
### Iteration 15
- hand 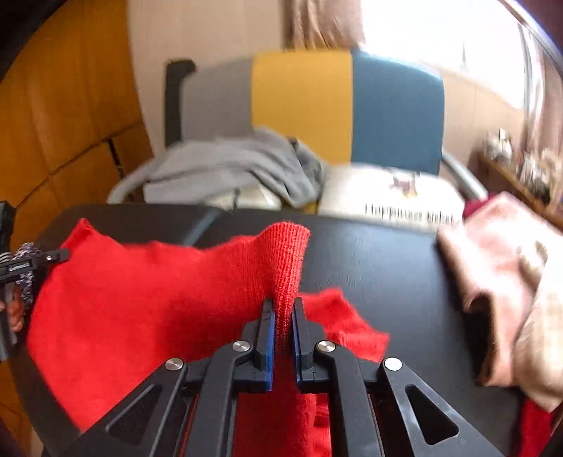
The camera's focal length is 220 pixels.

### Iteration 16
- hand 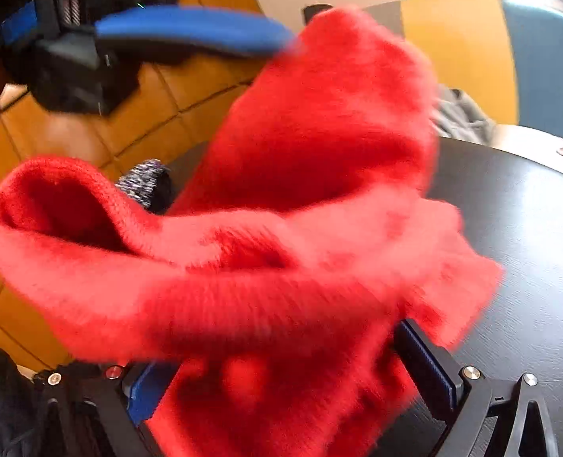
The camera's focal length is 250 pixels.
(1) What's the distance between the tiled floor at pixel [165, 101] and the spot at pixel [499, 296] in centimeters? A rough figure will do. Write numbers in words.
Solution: one hundred thirty-one centimetres
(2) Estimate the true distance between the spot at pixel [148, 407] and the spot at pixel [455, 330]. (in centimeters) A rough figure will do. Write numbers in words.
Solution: fifteen centimetres
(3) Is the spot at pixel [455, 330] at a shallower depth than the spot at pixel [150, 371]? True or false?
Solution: false
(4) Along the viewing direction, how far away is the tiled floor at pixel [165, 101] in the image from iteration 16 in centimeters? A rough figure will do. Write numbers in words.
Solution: ninety-eight centimetres
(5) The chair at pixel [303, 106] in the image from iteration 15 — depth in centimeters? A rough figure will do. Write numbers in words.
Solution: sixty-six centimetres
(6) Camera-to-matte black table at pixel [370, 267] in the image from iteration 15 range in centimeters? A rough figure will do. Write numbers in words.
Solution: twenty-seven centimetres
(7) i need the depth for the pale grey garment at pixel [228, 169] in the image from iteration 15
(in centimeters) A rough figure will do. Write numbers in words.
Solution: sixty-one centimetres
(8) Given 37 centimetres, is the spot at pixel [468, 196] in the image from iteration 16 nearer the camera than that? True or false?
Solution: true
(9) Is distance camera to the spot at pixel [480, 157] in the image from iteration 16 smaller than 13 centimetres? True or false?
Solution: false
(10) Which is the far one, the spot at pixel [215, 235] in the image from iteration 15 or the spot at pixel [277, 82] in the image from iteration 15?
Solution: the spot at pixel [277, 82] in the image from iteration 15
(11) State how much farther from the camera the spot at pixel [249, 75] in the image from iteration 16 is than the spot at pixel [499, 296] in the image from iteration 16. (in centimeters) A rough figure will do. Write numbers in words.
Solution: one hundred eleven centimetres
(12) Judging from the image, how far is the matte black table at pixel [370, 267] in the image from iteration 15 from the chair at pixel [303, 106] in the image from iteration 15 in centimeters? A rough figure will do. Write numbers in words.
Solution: sixty-six centimetres
